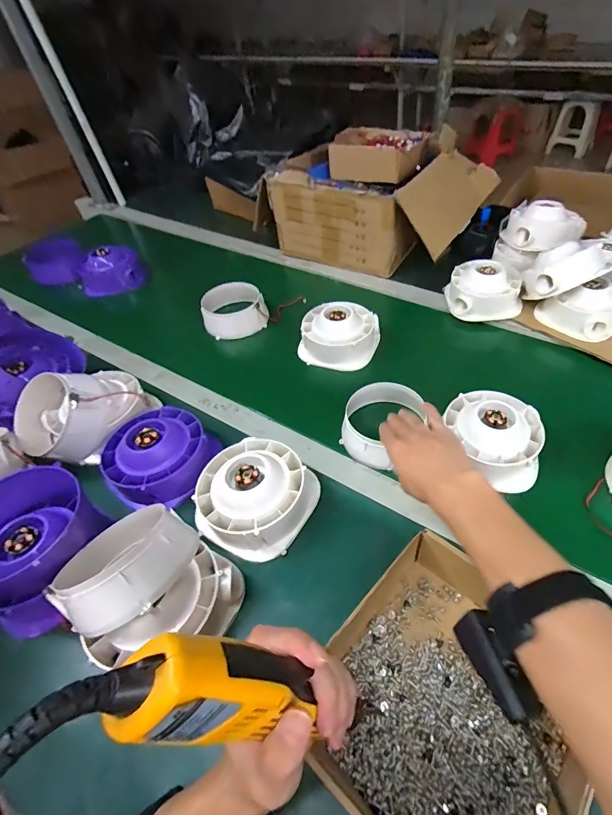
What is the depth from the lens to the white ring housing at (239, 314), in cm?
77.1
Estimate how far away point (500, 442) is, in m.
0.498
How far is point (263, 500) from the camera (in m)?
0.447
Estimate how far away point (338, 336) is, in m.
0.662
